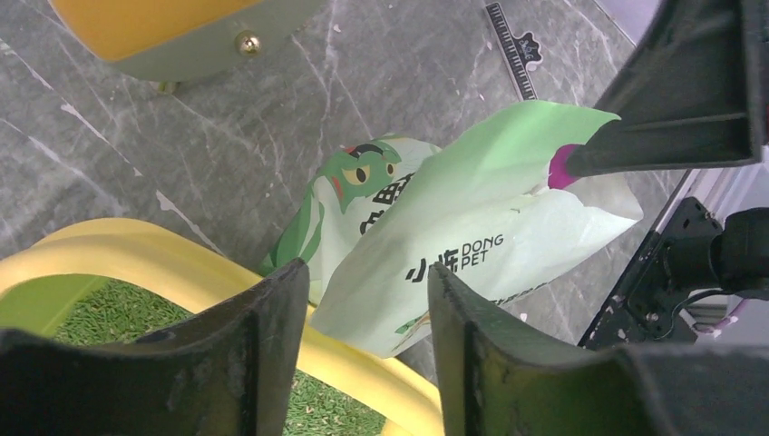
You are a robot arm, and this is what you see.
The gap between the jaw tips and the bag at (479, 218) is about 7.0 centimetres.
